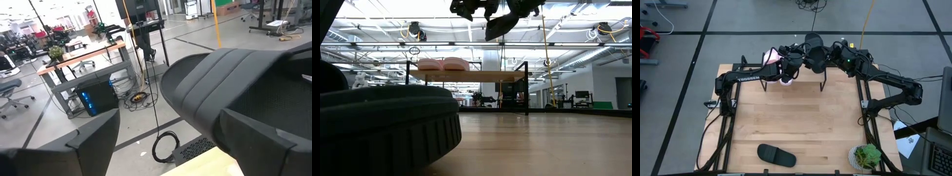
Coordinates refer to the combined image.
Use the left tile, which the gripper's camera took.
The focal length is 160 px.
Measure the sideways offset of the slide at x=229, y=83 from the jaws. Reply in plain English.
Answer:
Laterally, the slide at x=229, y=83 lies away from the gripper tips by 4.7cm to the right.
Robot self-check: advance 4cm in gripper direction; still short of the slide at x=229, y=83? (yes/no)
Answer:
no
